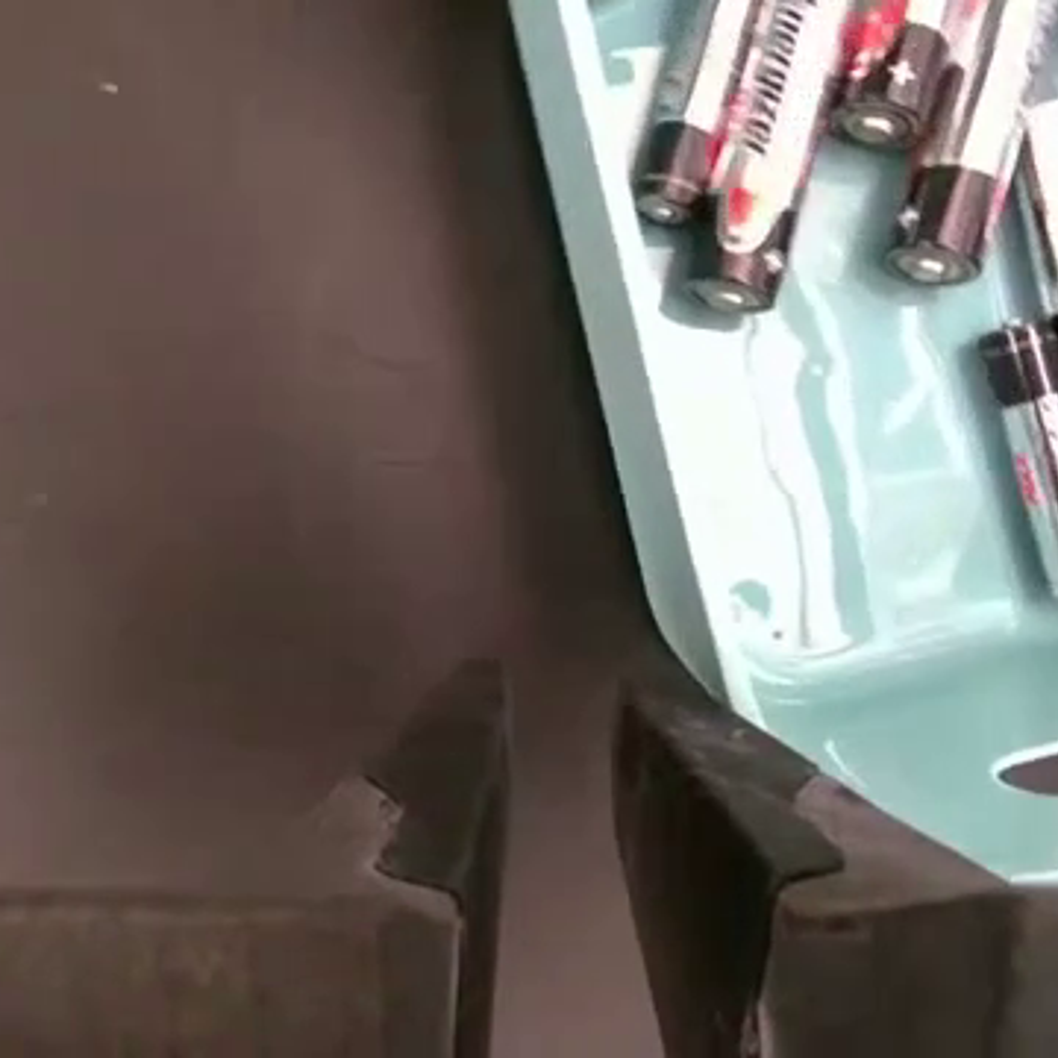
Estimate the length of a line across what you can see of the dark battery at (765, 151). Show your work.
Physical size ≈ 1.2 cm
Edges: (731, 143), (811, 163)
Apparent size = √((811 - 731)² + (163 - 143)²) = 82 px
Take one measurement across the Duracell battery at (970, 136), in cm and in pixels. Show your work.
Physical size ≈ 1.3 cm
Edges: (936, 124), (1016, 152)
Apparent size = √((1016 - 936)² + (152 - 124)²) = 85 px
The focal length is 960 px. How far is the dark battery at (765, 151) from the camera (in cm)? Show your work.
Depth = focal length · physical size / apparent size = 960 · 1.2 / 82 = 14.0 cm
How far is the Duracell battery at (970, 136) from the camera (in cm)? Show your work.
Depth = focal length · physical size / apparent size = 960 · 1.3 / 85 = 14.7 cm
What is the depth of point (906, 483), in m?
0.149
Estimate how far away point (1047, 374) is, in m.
0.146
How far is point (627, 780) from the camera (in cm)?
9.2
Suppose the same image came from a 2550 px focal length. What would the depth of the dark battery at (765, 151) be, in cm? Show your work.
Depth = focal length · physical size / apparent size = 2550 · 1.2 / 82 = 37.3 cm
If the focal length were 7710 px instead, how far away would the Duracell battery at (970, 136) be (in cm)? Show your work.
Depth = focal length · physical size / apparent size = 7710 · 1.3 / 85 = 117.9 cm
